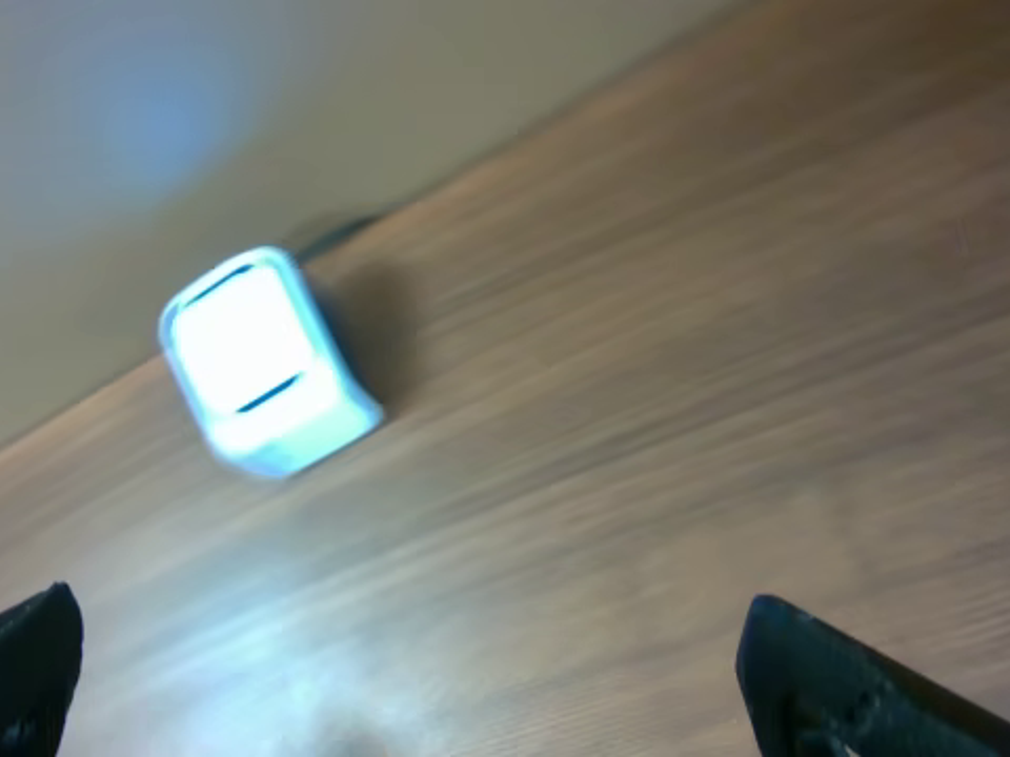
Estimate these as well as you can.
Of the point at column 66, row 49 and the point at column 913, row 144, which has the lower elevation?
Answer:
The point at column 913, row 144.
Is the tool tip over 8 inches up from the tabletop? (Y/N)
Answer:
Y.
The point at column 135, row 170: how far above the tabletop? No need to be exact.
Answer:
Approx. 6 inches.
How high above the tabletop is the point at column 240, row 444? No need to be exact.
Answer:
Approx. 2 inches.
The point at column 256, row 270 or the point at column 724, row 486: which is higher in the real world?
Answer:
The point at column 256, row 270.
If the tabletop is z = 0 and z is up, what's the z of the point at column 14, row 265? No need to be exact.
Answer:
Approx. 6 inches.
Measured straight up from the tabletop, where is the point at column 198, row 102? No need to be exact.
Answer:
Approx. 6 inches.
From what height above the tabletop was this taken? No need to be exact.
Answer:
Approx. 15 inches.
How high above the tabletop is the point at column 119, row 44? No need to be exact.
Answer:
Approx. 8 inches.
